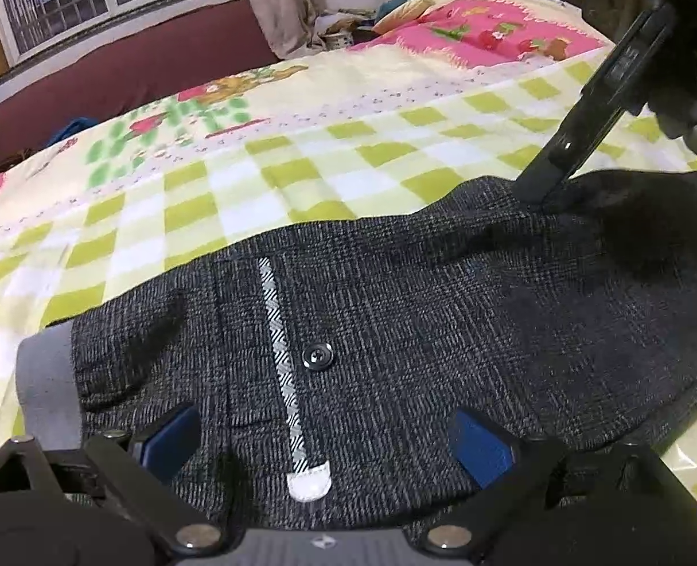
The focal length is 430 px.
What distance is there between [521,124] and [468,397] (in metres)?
0.471

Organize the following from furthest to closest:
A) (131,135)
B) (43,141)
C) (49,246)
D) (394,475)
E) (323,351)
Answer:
(43,141) → (131,135) → (49,246) → (323,351) → (394,475)

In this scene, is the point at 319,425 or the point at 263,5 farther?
the point at 263,5

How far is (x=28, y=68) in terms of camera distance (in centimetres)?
158.8

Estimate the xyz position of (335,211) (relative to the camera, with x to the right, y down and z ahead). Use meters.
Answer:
(-0.011, -0.061, 0.366)

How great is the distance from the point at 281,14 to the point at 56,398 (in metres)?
2.208

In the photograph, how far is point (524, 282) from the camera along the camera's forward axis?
20.6cm

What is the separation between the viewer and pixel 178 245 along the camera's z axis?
0.357m

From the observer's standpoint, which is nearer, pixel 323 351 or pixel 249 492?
pixel 249 492

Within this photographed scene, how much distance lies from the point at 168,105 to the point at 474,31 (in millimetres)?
767

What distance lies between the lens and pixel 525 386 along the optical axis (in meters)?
0.167

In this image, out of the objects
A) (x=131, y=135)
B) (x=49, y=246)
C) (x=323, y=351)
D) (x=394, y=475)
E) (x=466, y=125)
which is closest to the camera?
(x=394, y=475)

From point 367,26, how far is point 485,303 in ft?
6.105

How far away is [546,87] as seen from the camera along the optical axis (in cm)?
60.9

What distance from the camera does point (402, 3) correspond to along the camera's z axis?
1.275 metres

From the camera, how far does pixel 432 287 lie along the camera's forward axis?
0.696 ft

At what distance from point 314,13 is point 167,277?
2296 mm

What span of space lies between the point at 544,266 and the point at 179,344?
191mm

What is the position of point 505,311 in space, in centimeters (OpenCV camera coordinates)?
(7.6, 1.3, 19.5)

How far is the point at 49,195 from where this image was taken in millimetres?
586

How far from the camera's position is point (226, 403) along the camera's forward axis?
6.98 inches

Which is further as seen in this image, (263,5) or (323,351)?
(263,5)

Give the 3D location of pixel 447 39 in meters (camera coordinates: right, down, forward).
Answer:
(0.236, -0.568, 0.857)
